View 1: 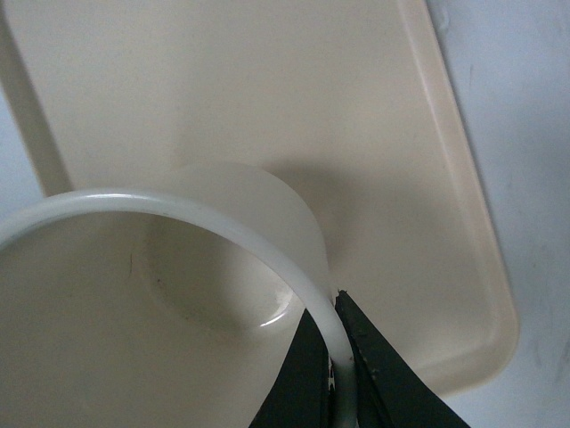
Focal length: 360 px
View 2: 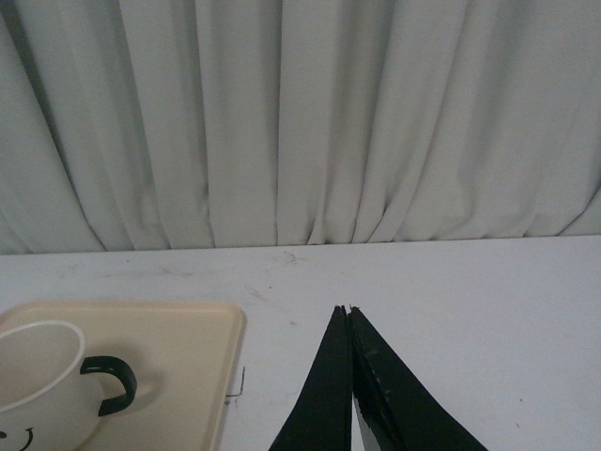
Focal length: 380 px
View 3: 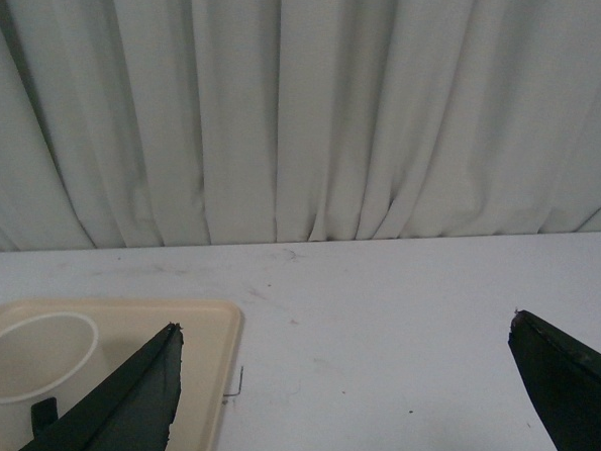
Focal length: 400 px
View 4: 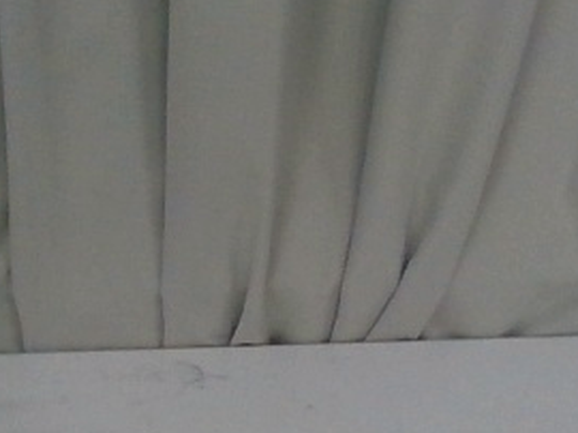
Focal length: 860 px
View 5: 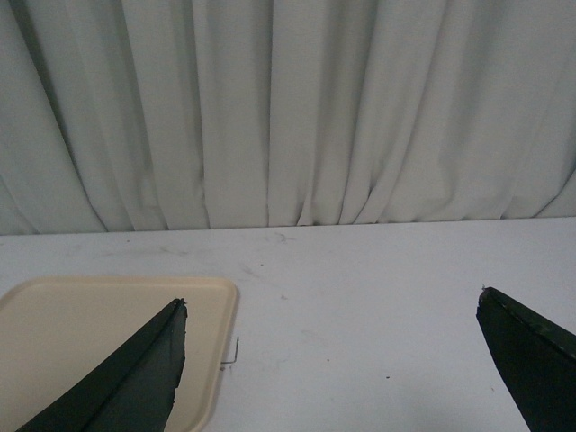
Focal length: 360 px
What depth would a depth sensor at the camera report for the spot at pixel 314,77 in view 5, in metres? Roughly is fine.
Around 0.44 meters

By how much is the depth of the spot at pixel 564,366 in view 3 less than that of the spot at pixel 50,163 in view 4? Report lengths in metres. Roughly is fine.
0.41 meters

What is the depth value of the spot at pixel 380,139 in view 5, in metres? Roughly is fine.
Around 0.50 meters

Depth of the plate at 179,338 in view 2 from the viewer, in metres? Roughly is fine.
Around 0.44 meters

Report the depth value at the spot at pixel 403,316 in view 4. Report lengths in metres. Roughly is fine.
Around 0.60 meters

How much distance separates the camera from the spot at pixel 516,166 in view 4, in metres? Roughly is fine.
Around 0.56 meters

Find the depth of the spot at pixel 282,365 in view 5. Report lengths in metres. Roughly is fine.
Around 0.38 meters

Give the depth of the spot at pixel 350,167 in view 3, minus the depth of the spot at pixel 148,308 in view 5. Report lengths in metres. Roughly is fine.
0.08 meters

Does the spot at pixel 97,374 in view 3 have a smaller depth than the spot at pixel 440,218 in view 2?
Yes

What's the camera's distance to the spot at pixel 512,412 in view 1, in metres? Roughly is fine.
Around 0.20 meters

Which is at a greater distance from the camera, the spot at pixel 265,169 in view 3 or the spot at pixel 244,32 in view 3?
The spot at pixel 265,169 in view 3

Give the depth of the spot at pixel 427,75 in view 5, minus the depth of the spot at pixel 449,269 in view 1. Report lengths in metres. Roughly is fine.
0.26 meters

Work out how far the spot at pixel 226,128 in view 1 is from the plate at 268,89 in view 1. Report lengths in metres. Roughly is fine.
Around 0.03 meters

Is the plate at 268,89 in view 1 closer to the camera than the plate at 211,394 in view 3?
Yes

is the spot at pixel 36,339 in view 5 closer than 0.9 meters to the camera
Yes

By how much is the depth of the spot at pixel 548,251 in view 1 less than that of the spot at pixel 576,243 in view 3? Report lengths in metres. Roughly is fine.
0.43 meters

